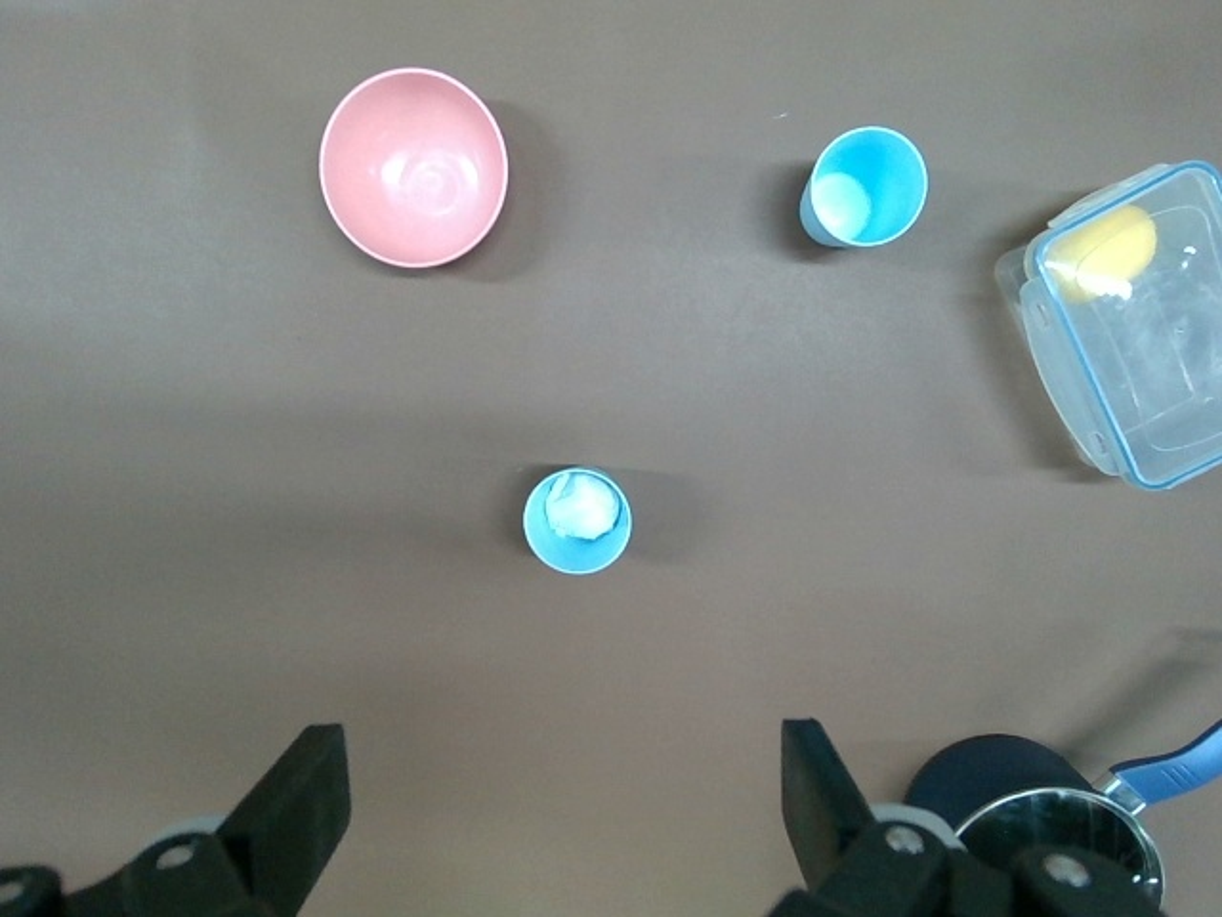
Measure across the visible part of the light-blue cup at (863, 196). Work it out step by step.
Actual span ≈ 8.3 cm
Endpoints: (863, 127), (863, 245)
Apparent span = 245 − 127 = 118 px
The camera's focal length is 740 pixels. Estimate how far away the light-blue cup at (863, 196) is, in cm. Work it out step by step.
Distance from the camera = focal length × actual span / apparent span = 740 × 8.3 / 118 = 52.1 cm
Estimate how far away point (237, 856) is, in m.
0.11
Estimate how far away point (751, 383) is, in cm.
58.3
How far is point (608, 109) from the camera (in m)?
0.55
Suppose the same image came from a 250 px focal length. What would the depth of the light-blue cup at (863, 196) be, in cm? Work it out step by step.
Distance from the camera = focal length × actual span / apparent span = 250 × 8.3 / 118 = 17.6 cm
